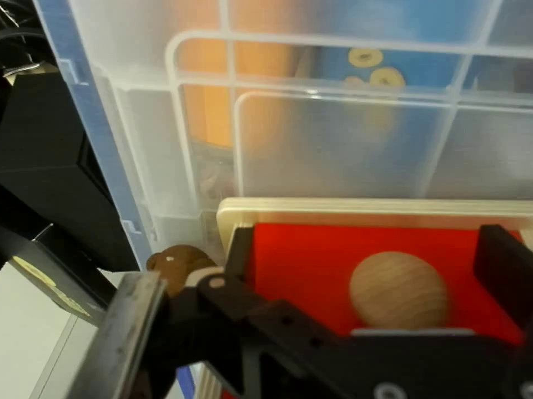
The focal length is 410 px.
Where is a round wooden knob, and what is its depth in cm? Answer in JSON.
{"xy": [400, 291], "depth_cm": 15.2}
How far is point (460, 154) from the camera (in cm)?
17.0
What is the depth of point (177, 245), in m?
0.209
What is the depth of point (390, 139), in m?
0.167
